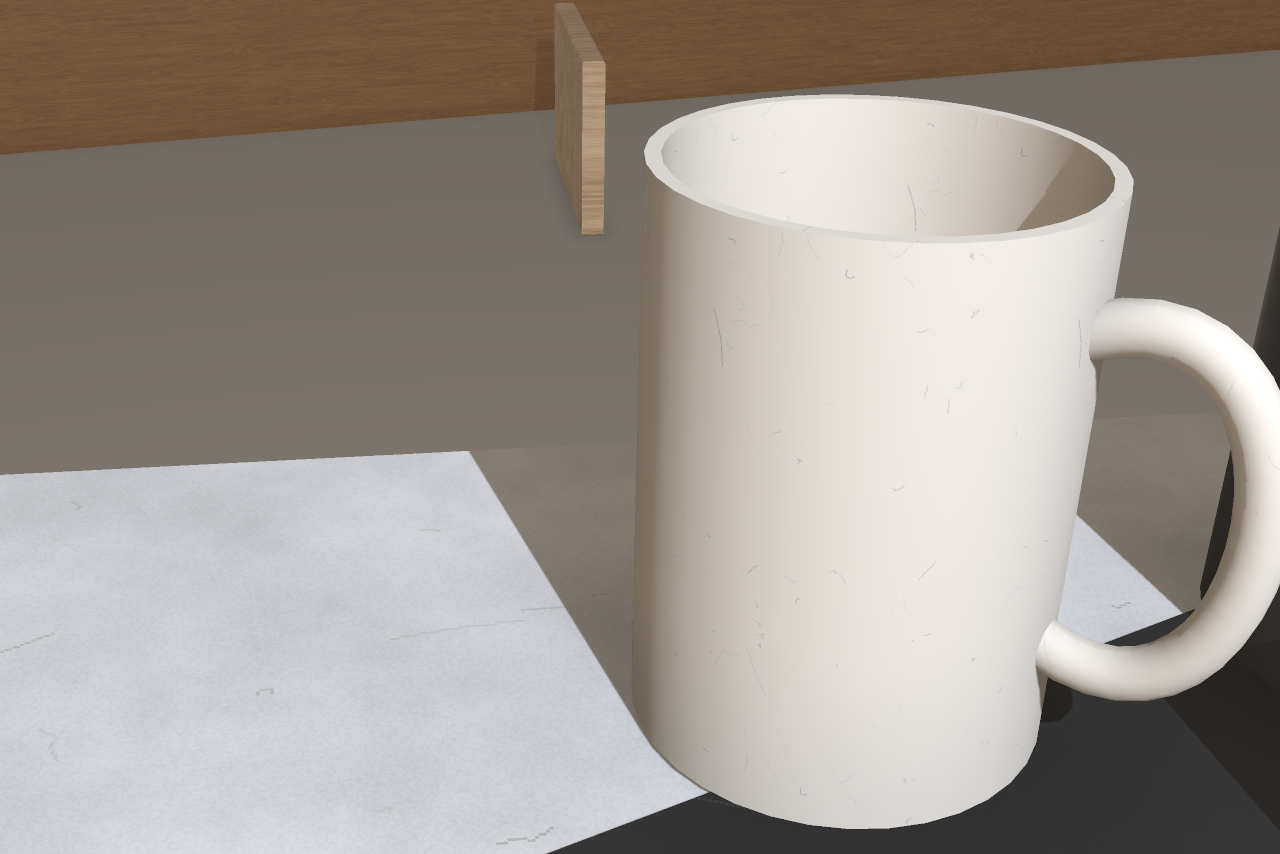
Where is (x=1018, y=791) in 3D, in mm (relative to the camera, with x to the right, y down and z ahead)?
(72, 69, 293)

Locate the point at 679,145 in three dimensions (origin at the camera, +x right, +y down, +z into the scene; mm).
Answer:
(7, -52, 284)

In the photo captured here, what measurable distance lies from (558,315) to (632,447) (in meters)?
2.21

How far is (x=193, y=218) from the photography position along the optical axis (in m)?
3.00

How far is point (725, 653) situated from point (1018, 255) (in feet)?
0.29

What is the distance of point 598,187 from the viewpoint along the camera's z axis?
2.91 m

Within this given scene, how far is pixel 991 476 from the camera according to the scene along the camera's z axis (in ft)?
0.83

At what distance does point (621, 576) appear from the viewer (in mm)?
359

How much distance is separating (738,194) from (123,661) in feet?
0.53

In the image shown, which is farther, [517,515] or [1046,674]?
[517,515]

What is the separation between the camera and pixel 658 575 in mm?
285

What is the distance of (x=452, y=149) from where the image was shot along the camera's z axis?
3.43 metres

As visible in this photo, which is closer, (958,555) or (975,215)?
(958,555)

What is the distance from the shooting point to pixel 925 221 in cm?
31.1

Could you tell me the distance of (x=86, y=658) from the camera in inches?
12.85

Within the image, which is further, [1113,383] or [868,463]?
[1113,383]

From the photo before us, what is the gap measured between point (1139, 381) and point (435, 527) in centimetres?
221.6
